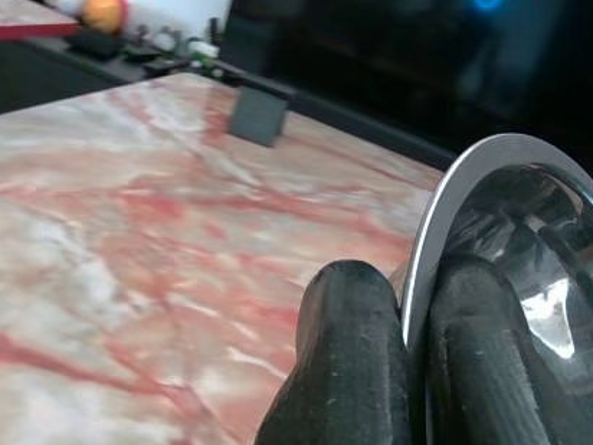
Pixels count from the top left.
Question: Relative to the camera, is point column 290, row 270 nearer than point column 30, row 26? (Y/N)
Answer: Y

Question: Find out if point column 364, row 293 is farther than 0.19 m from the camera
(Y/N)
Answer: N

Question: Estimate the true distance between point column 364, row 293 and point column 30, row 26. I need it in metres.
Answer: 1.008

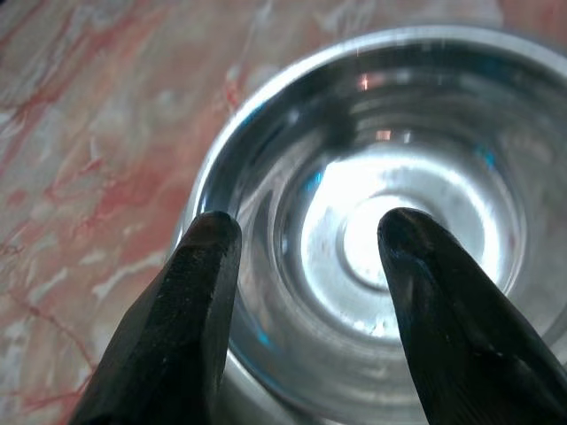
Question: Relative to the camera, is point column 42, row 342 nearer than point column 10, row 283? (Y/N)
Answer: Y

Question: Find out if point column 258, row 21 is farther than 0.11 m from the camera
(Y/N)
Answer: Y

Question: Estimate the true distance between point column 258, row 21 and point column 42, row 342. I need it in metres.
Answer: 0.272

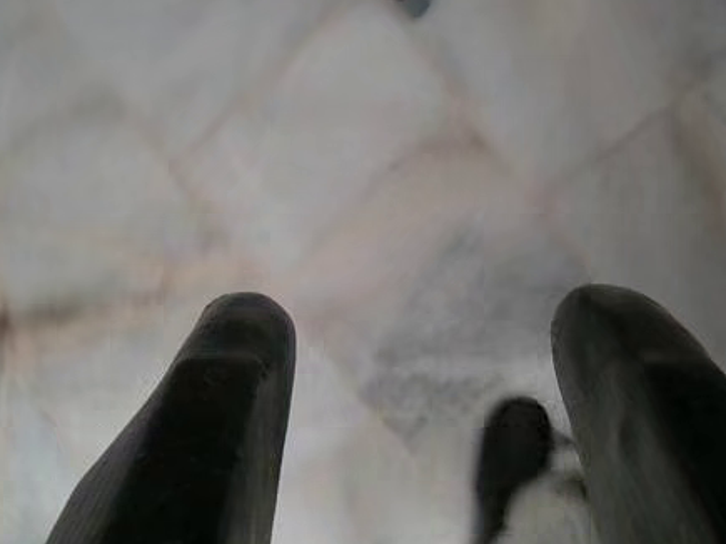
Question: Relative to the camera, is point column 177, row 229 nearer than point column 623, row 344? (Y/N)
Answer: N

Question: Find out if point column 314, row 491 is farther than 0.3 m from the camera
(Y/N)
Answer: Y

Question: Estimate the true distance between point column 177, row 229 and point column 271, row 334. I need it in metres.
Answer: 0.607

